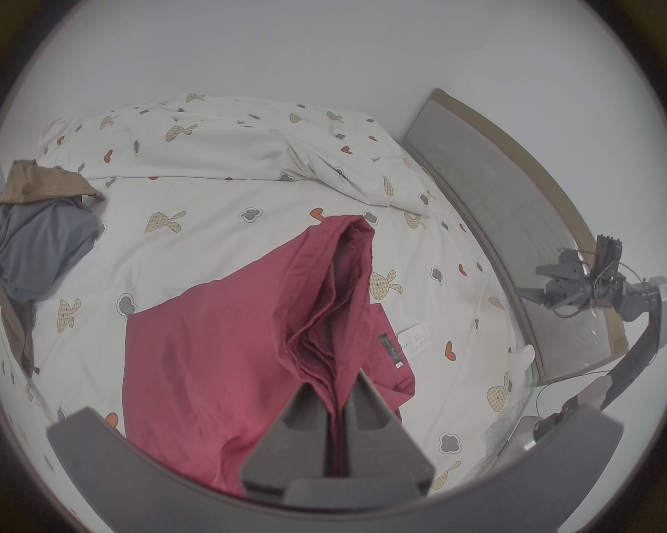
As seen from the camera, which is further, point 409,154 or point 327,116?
point 409,154

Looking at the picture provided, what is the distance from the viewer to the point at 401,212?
1.676ft

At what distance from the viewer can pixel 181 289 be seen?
22.2cm

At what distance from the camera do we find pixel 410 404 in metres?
0.247

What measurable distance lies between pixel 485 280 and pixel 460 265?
14.1 cm

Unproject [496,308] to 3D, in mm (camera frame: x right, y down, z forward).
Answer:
(512, 127, 436)

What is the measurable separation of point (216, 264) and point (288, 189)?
24.4 centimetres

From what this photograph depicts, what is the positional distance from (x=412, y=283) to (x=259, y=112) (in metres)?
0.736

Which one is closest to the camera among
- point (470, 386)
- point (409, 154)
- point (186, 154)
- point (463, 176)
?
point (470, 386)

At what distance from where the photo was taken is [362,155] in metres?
0.497

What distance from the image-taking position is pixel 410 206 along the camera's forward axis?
0.490 metres

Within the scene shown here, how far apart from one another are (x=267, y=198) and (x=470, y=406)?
616 mm

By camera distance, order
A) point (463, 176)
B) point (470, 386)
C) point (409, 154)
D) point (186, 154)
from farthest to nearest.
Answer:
point (409, 154) > point (463, 176) > point (186, 154) > point (470, 386)

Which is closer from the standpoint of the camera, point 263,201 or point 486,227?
point 263,201

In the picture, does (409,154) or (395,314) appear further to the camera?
(409,154)

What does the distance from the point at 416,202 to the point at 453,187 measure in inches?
19.24

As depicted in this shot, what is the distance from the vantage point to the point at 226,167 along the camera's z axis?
13.83 inches

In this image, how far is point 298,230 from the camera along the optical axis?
351 millimetres

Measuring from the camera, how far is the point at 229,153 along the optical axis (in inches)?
13.55

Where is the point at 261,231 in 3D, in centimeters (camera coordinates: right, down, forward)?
(-13.4, -6.8, 32.1)

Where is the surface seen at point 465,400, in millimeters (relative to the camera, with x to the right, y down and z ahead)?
(267, 270, 259)

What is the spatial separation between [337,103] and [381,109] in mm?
261

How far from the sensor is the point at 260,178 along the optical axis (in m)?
0.388
